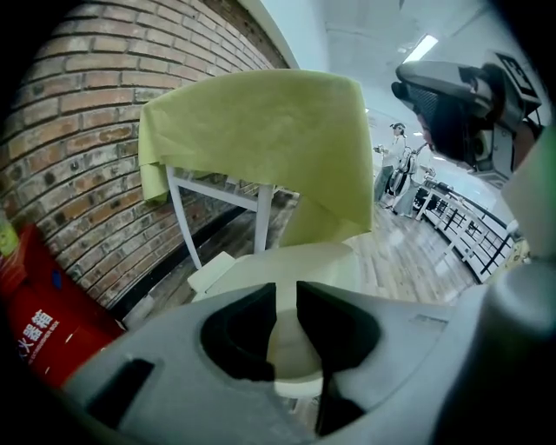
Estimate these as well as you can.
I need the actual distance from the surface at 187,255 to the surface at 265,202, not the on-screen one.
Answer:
69.1cm
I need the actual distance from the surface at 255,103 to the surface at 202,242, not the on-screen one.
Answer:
83.8cm
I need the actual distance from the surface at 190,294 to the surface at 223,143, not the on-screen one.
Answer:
67.2cm
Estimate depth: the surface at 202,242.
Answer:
76.9cm
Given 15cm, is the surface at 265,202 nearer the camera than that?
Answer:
No
